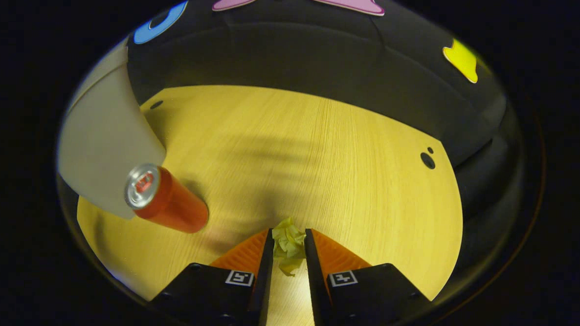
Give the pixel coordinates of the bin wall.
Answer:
(106, 152)

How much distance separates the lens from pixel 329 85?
34.7cm

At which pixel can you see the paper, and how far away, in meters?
[288, 245], 0.125 meters

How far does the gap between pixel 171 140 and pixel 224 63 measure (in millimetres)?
271

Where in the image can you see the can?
(167, 201)

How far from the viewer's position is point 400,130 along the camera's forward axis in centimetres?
36.5

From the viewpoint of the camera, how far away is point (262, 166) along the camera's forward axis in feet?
0.891

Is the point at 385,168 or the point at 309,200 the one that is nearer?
the point at 309,200

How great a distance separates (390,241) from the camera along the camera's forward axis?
0.206 metres

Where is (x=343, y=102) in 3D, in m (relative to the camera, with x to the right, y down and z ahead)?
(0.151, -0.194, 0.392)

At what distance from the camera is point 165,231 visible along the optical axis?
0.583 ft

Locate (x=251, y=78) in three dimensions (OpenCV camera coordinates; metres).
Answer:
(-0.107, -0.272, 0.371)

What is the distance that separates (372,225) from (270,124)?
0.305 m

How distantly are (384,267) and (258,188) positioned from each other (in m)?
0.220

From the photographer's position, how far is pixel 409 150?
330mm

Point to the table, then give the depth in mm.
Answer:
[311,152], 297 mm

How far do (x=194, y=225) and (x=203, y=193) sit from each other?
80mm

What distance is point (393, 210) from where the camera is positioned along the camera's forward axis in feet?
0.802

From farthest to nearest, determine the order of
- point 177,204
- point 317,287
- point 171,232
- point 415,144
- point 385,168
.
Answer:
point 415,144 → point 385,168 → point 171,232 → point 177,204 → point 317,287

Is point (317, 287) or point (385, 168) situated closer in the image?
point (317, 287)

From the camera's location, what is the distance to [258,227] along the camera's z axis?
0.210 m
